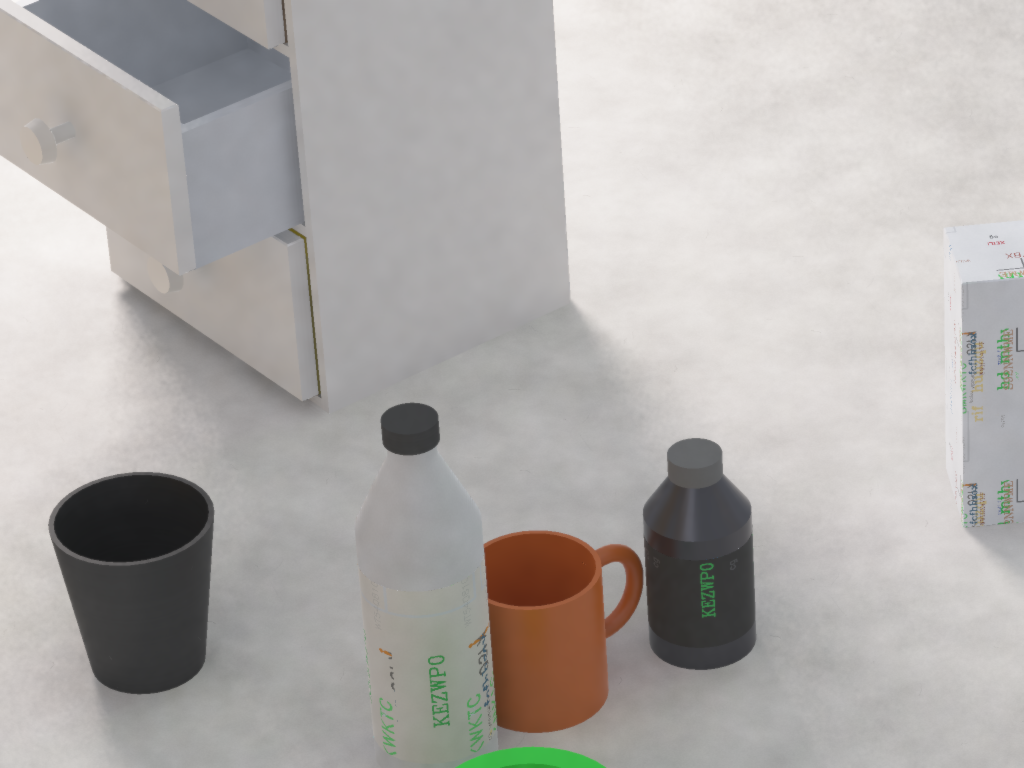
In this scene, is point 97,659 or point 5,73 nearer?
point 97,659

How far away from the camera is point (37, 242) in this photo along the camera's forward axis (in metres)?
3.047

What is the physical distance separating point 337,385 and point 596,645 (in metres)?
0.350

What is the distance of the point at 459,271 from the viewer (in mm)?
2876

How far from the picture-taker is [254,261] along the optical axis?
283.5 cm

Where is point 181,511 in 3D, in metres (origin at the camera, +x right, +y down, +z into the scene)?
(-0.183, 0.071, 2.637)

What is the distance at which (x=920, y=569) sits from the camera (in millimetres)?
2684

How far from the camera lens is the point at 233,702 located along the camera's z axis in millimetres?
2615

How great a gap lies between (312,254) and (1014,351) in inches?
16.80

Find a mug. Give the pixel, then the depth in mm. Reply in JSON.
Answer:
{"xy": [552, 626], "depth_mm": 2539}

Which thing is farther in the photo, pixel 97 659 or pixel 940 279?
pixel 940 279

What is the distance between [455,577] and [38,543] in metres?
0.374

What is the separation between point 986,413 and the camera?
2675 mm

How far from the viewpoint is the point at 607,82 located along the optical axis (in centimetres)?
318.1

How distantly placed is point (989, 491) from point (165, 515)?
1.534 feet

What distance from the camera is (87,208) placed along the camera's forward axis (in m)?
2.814

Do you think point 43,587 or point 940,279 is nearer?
point 43,587

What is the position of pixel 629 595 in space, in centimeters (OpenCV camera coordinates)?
(6.5, 11.6, 261.7)
